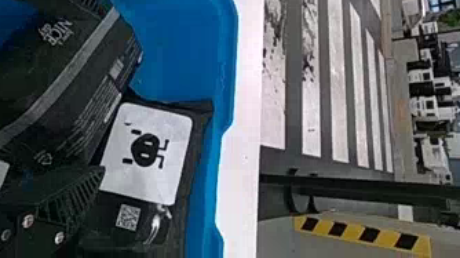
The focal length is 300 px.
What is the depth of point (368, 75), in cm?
449.3
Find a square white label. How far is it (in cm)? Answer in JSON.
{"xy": [143, 156], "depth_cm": 19.6}
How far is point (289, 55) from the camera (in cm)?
237.2
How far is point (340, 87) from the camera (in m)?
3.327
